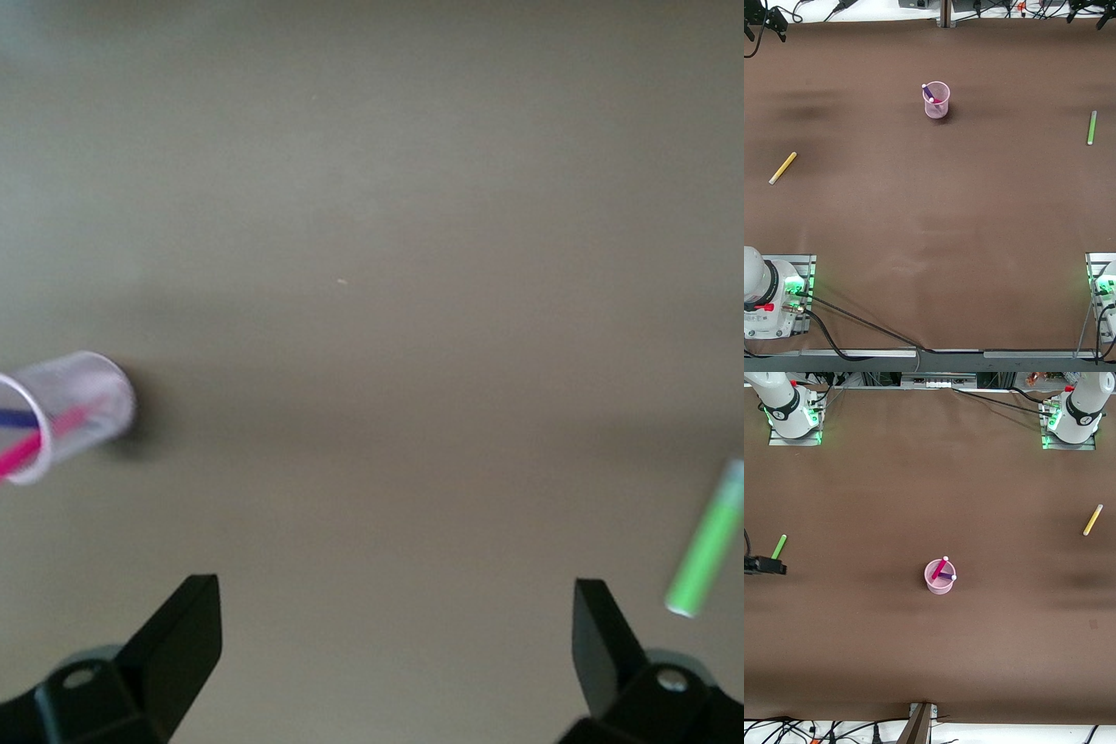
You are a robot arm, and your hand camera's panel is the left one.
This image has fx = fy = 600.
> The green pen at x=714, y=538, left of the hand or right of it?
right
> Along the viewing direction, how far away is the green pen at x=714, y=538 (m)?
0.443
